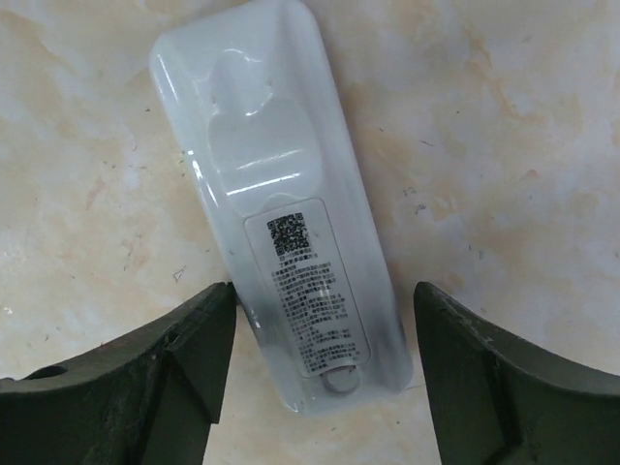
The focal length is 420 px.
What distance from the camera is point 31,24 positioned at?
132mm

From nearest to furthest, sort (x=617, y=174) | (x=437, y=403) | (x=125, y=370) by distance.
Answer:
1. (x=125, y=370)
2. (x=437, y=403)
3. (x=617, y=174)

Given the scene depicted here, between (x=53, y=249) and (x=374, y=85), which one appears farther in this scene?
(x=53, y=249)

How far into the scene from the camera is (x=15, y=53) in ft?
0.44

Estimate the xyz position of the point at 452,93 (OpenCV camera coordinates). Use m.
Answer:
(0.045, -0.044, 0.131)

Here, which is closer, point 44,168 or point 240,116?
point 240,116

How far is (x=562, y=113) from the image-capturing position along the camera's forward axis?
0.429ft

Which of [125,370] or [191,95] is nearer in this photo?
[125,370]

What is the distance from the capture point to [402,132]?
13.5 cm

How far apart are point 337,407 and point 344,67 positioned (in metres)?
0.11

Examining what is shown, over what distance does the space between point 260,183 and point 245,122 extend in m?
0.02

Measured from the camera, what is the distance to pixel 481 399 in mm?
81

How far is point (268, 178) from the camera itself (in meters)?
0.12

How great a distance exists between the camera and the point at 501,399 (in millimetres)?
72

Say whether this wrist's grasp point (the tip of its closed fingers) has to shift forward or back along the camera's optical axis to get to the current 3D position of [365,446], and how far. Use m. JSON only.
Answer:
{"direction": "forward", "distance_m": 0.022}

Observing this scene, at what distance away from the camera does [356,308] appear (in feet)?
0.43

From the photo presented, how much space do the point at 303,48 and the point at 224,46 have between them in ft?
0.07

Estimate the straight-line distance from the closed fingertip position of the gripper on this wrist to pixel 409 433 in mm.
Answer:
73

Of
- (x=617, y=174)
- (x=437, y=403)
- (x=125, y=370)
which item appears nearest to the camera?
(x=125, y=370)

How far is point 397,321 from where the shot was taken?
14.0cm

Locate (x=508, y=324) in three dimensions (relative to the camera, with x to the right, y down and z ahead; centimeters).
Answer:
(7.4, 3.4, 15.2)

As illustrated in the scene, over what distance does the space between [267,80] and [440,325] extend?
82 millimetres

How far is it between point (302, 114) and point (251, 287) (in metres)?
0.05

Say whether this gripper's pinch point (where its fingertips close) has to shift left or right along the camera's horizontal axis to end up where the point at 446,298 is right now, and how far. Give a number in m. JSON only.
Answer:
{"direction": "right", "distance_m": 0.036}

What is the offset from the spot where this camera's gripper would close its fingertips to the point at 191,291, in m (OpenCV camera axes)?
(-0.047, 0.000, 0.006)

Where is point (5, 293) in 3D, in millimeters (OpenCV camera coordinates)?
(-111, 22, 158)

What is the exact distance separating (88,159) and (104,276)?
4.2cm
